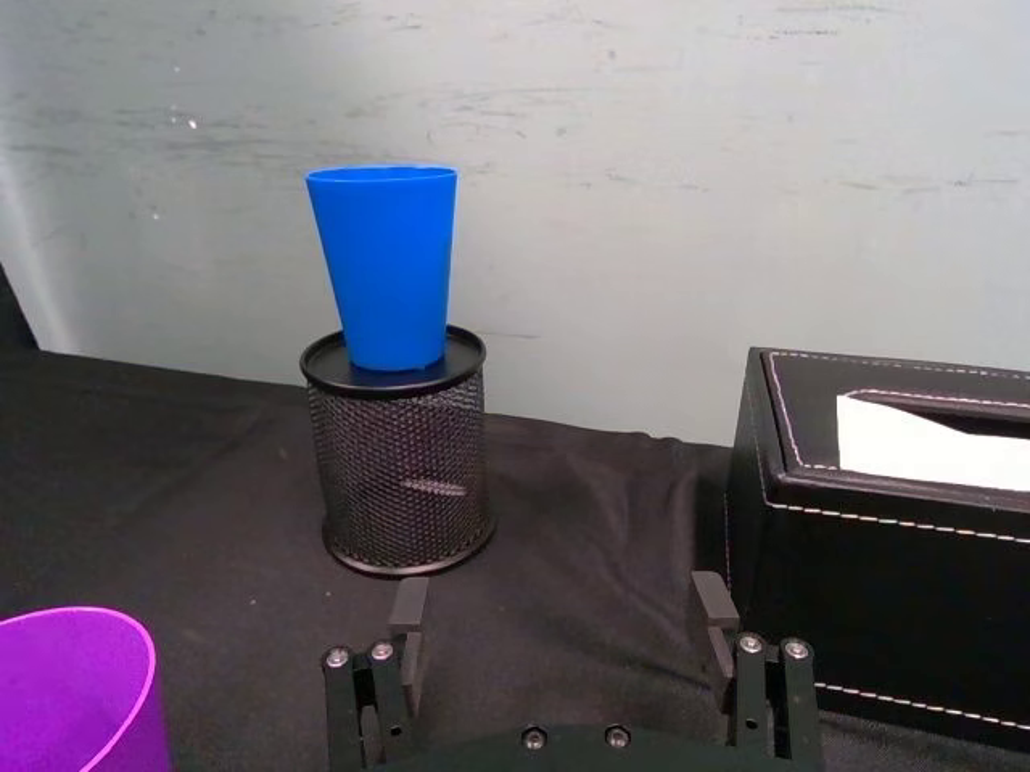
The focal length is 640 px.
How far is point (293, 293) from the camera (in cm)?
81.4
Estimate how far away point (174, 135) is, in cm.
77.1
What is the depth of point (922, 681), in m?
0.208
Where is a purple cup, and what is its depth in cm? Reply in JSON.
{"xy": [81, 695], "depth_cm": 16.5}
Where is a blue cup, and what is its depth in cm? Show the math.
Position in the image: (383, 217)
Opposite edges: (329, 268), (448, 268)
Span in the image = 448 - 329 = 119 px
Physical span: about 4.9 cm
Distance from the camera = focal length * physical span / span in the image = 640 * 4.9 / 119 = 26.4 cm
